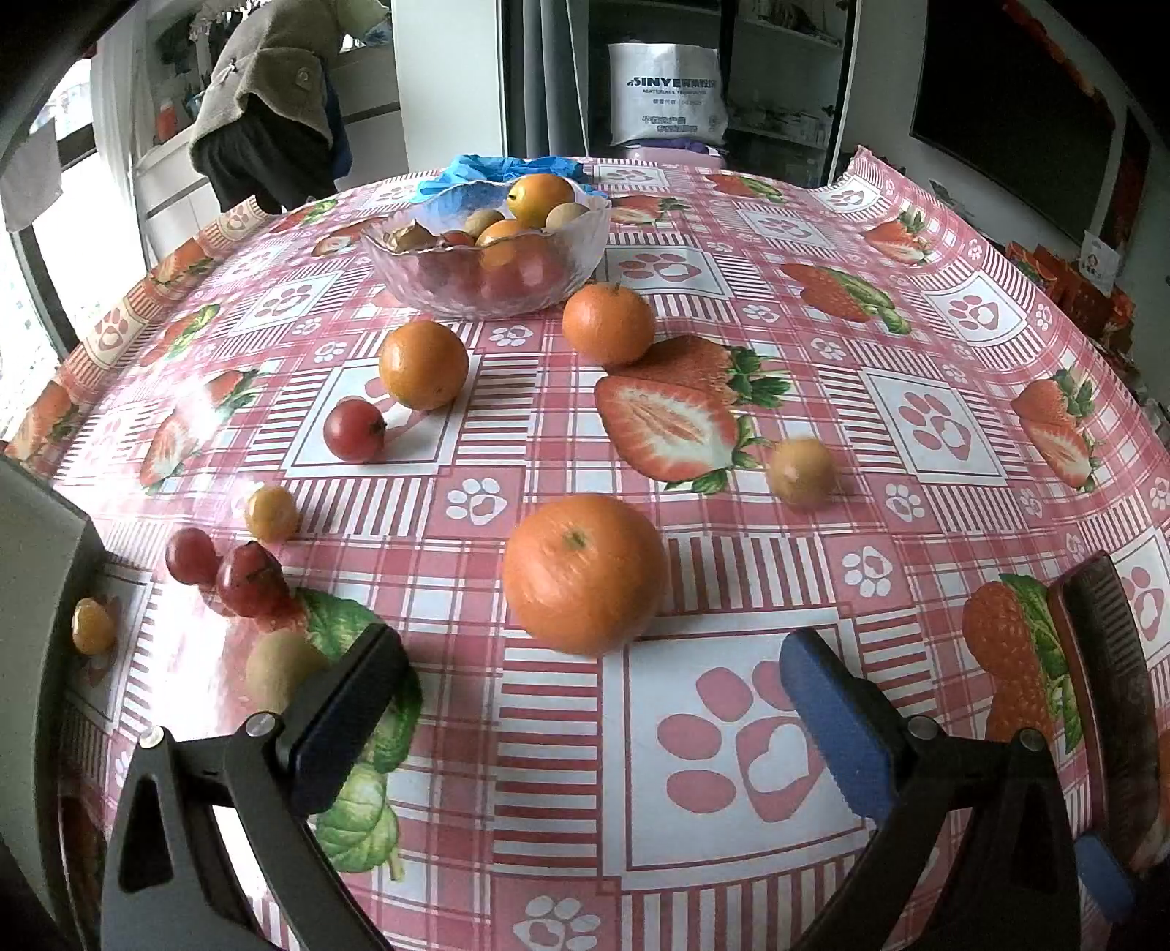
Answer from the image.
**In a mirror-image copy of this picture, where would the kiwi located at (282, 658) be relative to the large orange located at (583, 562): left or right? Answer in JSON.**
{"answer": "right"}

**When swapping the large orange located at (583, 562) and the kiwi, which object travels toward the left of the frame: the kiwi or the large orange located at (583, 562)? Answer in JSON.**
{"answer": "the large orange"}

